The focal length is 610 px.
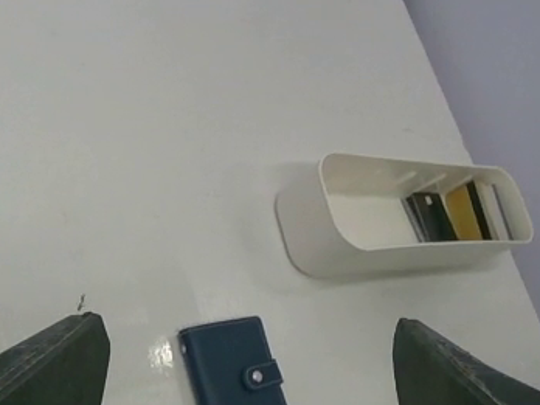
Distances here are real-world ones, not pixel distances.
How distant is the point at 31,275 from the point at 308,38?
47.7 centimetres

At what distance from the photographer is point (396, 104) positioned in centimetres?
82.8

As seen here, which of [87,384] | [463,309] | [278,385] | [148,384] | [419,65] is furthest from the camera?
[419,65]

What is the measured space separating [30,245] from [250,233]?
0.678 feet

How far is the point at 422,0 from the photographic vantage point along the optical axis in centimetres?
102.1

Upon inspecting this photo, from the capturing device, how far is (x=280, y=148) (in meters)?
0.655

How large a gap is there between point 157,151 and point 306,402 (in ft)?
0.873

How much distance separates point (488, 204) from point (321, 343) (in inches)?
12.80

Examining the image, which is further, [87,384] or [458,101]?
[458,101]

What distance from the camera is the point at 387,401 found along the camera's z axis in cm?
58.5

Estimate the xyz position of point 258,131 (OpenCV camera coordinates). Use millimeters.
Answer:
(-13, -75, 647)

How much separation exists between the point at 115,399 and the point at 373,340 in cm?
28.3

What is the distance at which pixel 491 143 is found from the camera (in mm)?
921

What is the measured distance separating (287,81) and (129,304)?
0.352m

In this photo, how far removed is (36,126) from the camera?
0.497 m

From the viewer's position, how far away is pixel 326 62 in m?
0.774

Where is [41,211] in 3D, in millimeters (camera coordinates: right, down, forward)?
(-178, 7, 466)

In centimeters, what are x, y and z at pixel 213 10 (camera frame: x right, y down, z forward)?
(-6.4, -21.4, 69.1)

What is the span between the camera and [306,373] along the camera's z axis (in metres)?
0.544

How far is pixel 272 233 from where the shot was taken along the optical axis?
59.3 centimetres

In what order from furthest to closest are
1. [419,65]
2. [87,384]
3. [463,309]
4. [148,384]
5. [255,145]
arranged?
[419,65] > [463,309] > [255,145] > [148,384] > [87,384]

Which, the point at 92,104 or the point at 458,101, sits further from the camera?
the point at 458,101
